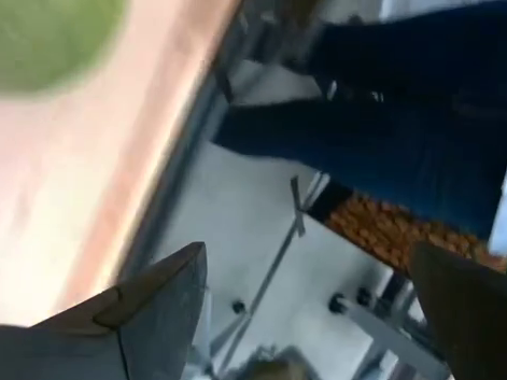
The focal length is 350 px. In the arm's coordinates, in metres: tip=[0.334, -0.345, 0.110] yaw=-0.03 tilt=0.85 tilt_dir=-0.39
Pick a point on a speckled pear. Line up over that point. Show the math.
Speckled pear: pixel (26, 43)
Spot straight below the gripper: (131, 147)
Offset right in the image: about -0.028 m
Offset up in the image: about 0.053 m
Image right, in the arm's axes = (cos(yaw), sin(yaw)) = (cos(-0.03), sin(-0.03)) = (1.000, -0.030)
Image up, in the arm's axes = (-sin(yaw), cos(yaw)) = (0.030, 1.000)
Move = offset right * image right + offset up * image up = -0.028 * (1.000, -0.030) + 0.053 * (0.030, 1.000) = (-0.026, 0.054) m
Goal = tip + move = (0.334, -0.345) + (-0.026, 0.054) = (0.308, -0.291) m
Length of the move = sqrt((-0.026)^2 + 0.054^2) = 0.060 m
Lined up to begin with (within 0.02 m)? 0.060 >= 0.02, so no
